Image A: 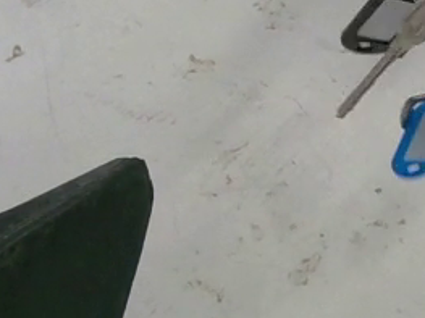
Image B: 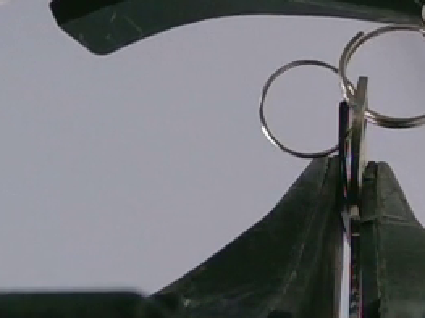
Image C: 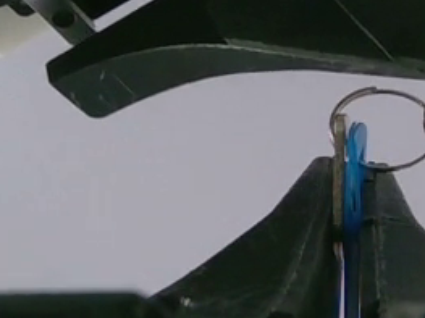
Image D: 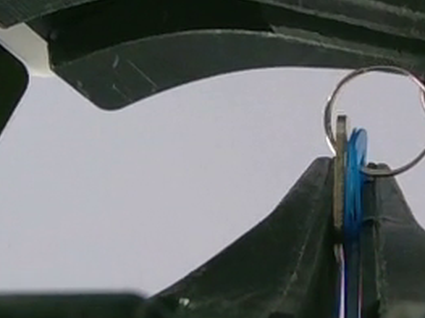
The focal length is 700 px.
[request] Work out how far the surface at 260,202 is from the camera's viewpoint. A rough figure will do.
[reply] Roughly 73 centimeters.
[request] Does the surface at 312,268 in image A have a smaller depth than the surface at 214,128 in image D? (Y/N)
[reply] Y.
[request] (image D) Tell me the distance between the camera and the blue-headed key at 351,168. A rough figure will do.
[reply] Roughly 12 centimeters.
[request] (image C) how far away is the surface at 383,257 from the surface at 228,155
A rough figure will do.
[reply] Roughly 69 centimeters.
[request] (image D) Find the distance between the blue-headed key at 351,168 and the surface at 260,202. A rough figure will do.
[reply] Roughly 61 centimeters.
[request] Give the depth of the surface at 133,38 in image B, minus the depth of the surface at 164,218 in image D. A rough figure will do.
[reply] -54 centimeters.
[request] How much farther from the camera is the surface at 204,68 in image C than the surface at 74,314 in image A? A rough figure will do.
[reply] 7 centimeters.
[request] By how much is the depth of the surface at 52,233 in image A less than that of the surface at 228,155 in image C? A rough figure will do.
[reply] 66 centimeters.
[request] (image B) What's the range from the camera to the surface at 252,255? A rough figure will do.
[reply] Roughly 9 centimeters.
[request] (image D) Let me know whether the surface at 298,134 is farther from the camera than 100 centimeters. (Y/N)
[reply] N.
